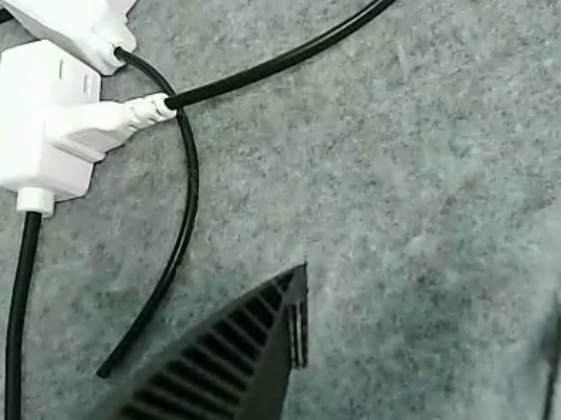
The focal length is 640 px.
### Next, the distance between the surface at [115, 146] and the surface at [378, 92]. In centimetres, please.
They're about 9.2cm apart.

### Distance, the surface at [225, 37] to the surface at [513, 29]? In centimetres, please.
Somewhere around 9.7cm.

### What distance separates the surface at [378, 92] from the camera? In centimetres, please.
Somewhere near 18.9cm.

